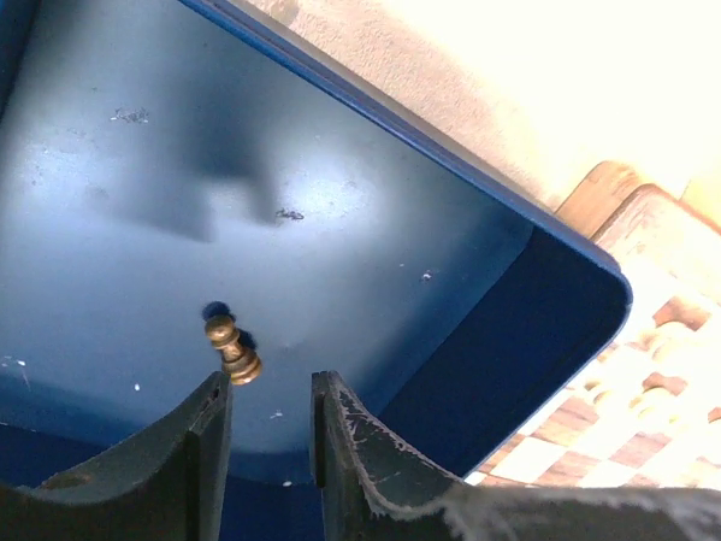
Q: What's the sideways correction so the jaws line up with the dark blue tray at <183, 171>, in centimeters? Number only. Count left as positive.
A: 3.1
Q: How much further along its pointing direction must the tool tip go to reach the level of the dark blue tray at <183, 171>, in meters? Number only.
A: 0.057
